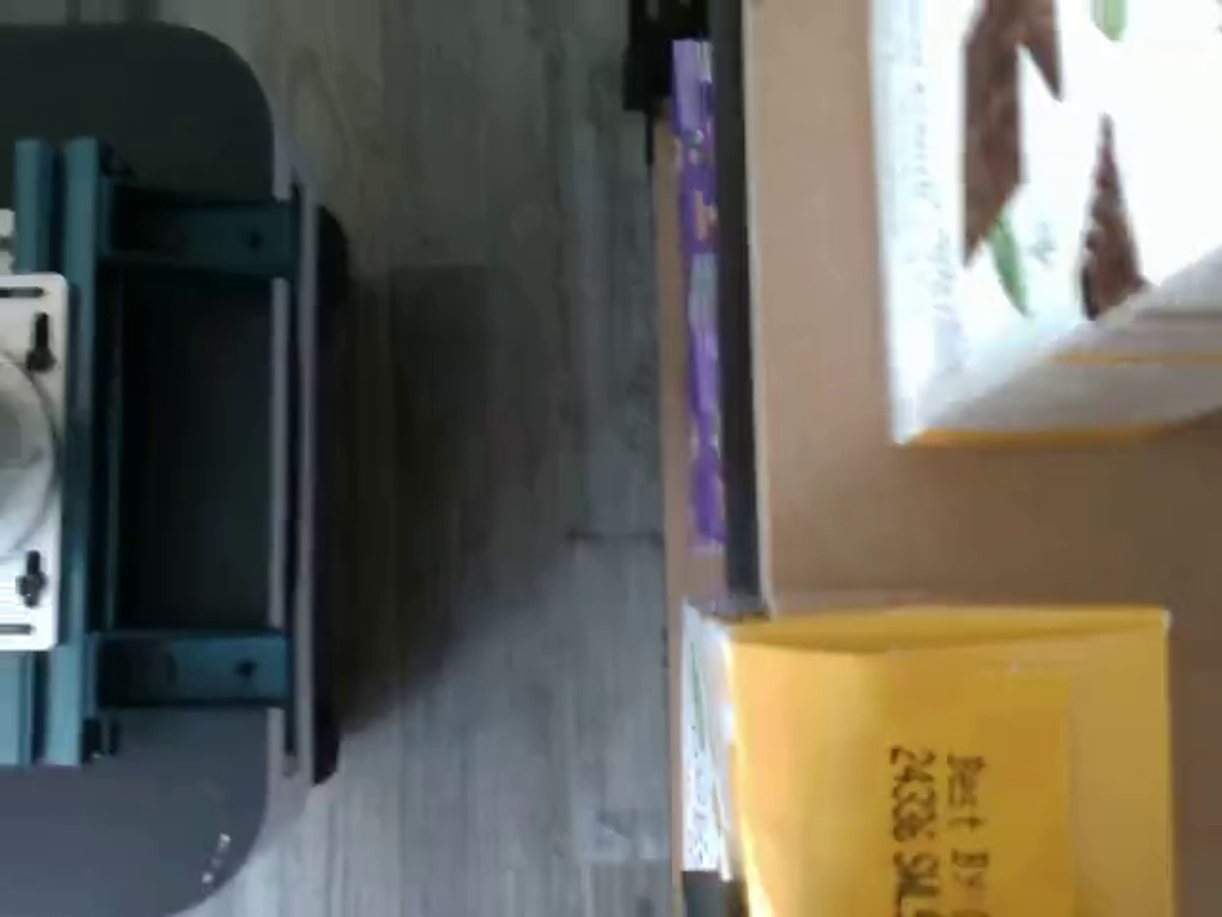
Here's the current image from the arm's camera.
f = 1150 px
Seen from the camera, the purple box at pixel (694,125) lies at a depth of 74.5 centimeters.
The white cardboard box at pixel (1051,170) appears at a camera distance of 15.4 centimeters.
